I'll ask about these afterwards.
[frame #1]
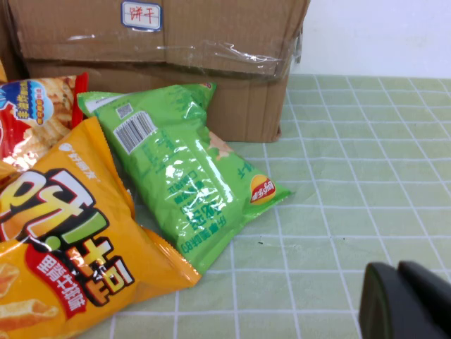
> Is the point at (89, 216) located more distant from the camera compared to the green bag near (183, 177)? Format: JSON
{"result": false}
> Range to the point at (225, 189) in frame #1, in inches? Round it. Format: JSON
{"result_in": 15}
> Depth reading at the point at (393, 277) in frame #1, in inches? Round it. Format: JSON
{"result_in": 4}
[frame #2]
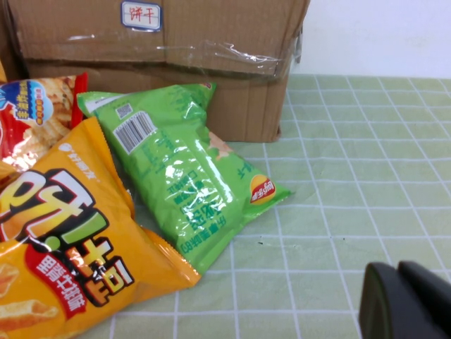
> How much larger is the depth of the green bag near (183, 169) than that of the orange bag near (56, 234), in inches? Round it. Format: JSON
{"result_in": 3}
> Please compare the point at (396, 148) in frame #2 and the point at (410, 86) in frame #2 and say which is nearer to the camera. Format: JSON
{"result": "point at (396, 148) in frame #2"}
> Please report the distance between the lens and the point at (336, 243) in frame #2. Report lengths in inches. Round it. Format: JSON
{"result_in": 16}
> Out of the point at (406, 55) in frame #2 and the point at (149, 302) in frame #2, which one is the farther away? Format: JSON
{"result": "point at (406, 55) in frame #2"}
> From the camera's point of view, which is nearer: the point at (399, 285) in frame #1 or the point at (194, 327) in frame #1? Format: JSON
{"result": "point at (399, 285) in frame #1"}
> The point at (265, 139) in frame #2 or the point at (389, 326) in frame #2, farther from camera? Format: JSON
{"result": "point at (265, 139) in frame #2"}
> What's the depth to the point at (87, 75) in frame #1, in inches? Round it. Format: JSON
{"result_in": 16}
